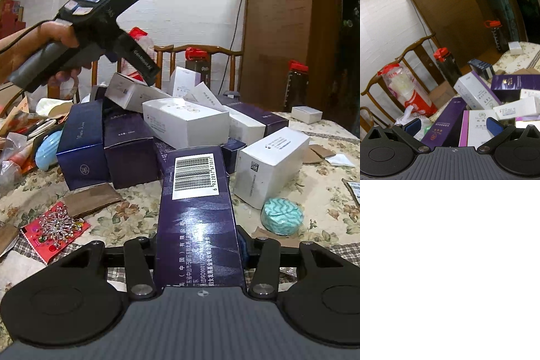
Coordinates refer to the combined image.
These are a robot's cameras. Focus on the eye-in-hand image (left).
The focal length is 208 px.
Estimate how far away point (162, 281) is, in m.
0.08
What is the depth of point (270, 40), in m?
0.92
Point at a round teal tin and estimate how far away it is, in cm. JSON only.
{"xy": [281, 216], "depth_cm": 18.5}
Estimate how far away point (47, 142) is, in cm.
24.3
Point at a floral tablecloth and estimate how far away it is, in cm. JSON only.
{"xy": [335, 210], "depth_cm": 21.9}
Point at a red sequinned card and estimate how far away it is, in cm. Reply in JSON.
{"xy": [54, 226], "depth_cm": 16.7}
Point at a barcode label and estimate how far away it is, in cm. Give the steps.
Location: (196, 176)
Edges: (173, 178), (216, 173)
Size in pixels = √((216 − 173)² + (178 − 173)²) = 43 px
Actual size ≈ 2.7 cm
Depth = focal length × actual size ÷ size in pixels = 208 × 2.7 ÷ 43 = 13.1 cm
